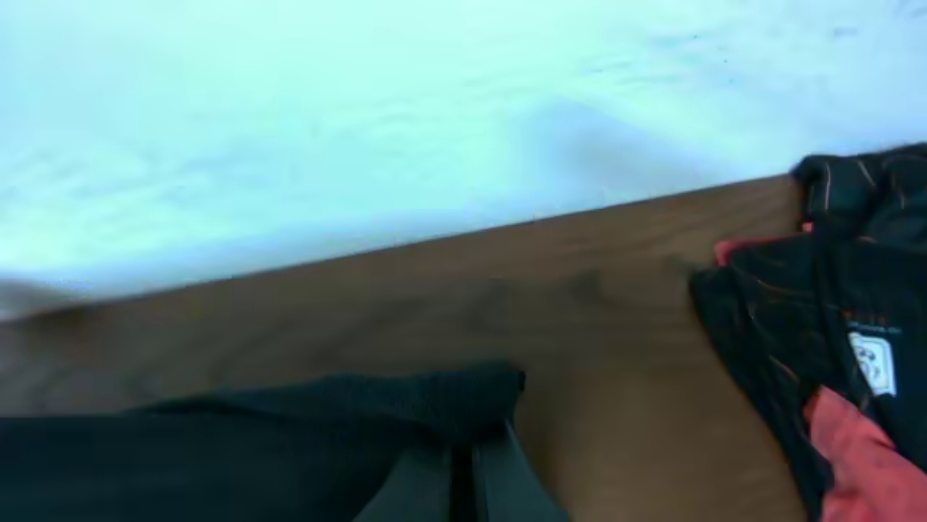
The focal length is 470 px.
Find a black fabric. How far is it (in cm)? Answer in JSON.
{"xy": [806, 289], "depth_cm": 30.8}
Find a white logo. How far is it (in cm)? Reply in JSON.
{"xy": [871, 347], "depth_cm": 27.8}
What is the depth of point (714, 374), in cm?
32.2
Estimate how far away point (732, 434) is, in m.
0.300
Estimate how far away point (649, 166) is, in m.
0.384
